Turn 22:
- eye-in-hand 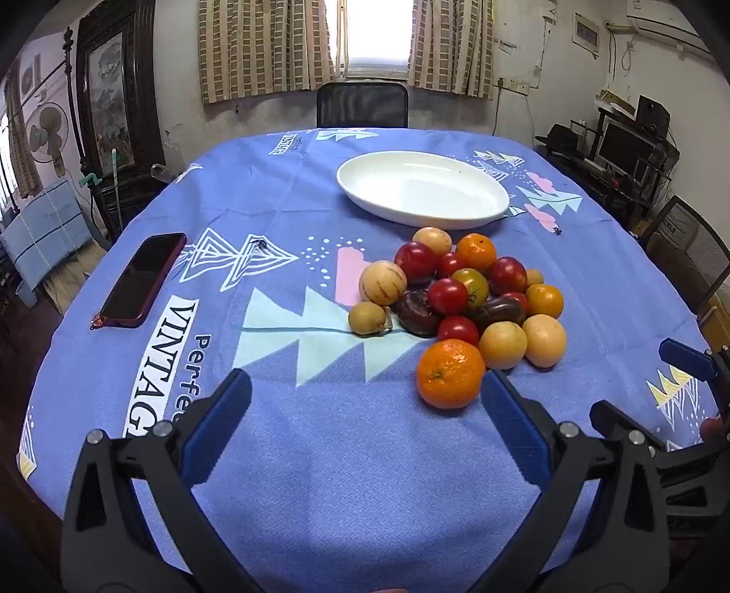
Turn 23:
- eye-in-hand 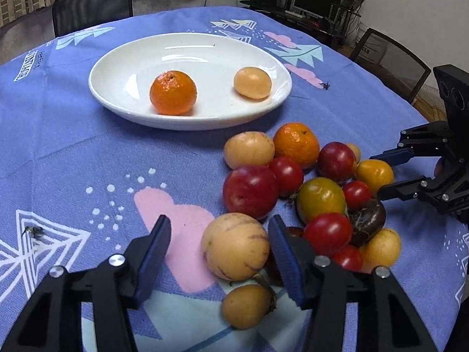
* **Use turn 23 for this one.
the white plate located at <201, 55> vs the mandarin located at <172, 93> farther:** The white plate
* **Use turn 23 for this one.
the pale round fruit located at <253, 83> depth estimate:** 9 inches
